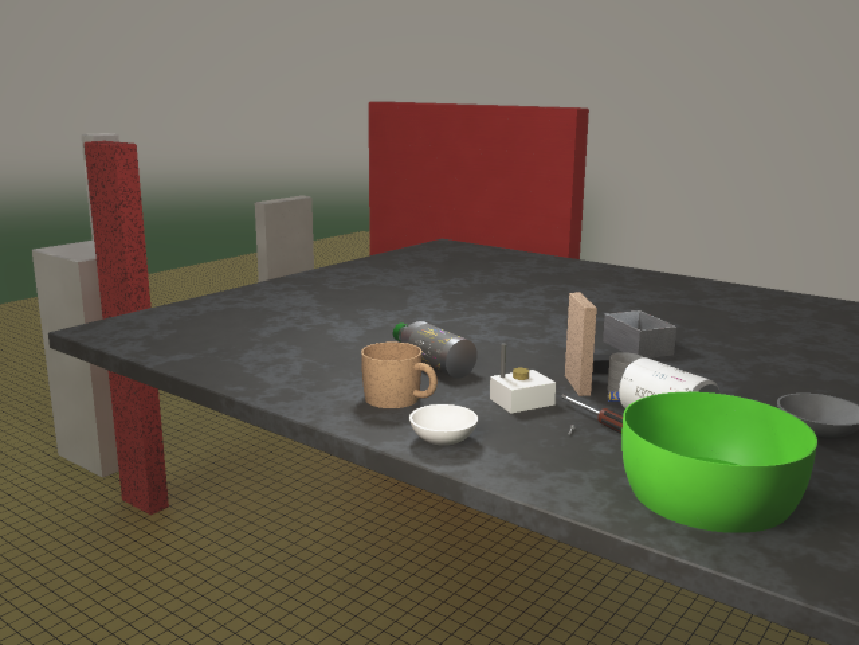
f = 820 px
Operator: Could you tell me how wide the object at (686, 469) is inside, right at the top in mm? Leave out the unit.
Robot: 189
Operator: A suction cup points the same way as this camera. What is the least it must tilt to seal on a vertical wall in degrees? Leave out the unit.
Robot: 17
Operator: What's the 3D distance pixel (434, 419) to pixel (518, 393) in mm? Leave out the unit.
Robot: 128
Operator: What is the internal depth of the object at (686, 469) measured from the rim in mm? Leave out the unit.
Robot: 75
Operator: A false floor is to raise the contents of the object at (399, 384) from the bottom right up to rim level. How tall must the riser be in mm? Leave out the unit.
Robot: 61
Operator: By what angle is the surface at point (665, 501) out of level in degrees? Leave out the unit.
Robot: 73
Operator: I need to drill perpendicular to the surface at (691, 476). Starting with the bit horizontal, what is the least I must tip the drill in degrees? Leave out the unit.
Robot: 2
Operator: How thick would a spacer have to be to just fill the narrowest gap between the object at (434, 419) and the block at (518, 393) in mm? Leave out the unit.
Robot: 82
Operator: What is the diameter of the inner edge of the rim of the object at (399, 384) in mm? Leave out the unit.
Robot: 79
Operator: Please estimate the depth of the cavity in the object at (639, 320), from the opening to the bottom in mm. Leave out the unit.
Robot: 46
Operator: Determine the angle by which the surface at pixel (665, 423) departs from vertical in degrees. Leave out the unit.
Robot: 7
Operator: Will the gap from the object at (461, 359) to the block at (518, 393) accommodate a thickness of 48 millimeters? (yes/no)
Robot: yes
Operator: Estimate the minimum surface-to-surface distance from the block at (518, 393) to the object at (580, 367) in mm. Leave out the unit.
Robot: 50
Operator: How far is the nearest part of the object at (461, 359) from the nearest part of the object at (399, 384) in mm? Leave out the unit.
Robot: 60
